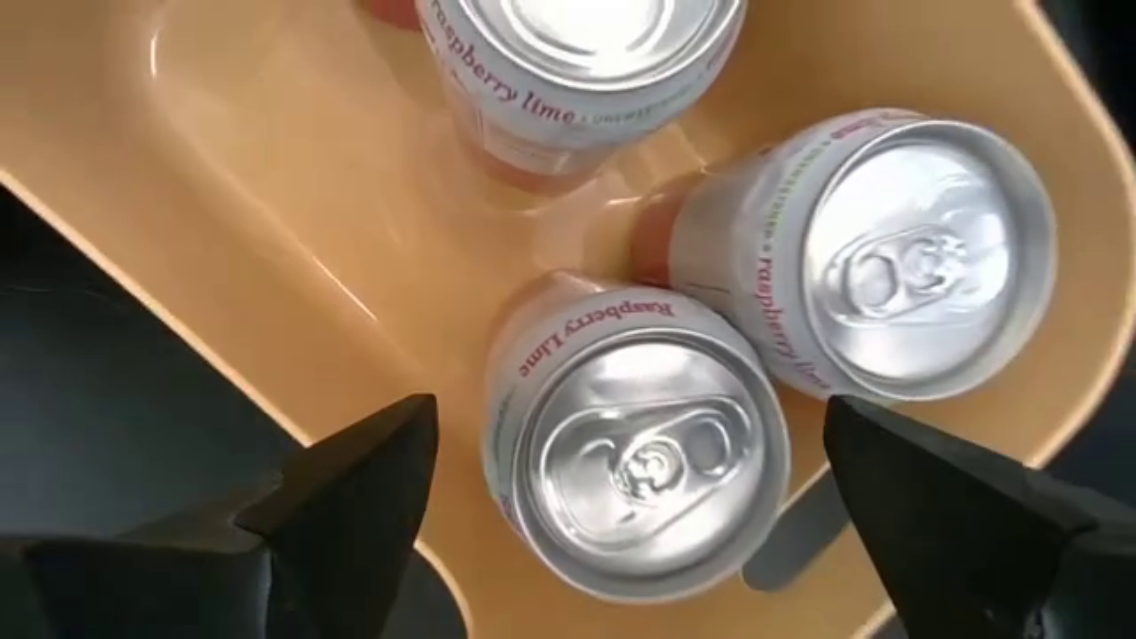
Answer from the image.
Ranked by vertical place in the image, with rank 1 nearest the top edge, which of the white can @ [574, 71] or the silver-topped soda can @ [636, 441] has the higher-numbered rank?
the silver-topped soda can
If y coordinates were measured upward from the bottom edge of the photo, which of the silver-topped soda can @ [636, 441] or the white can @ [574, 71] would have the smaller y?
the silver-topped soda can
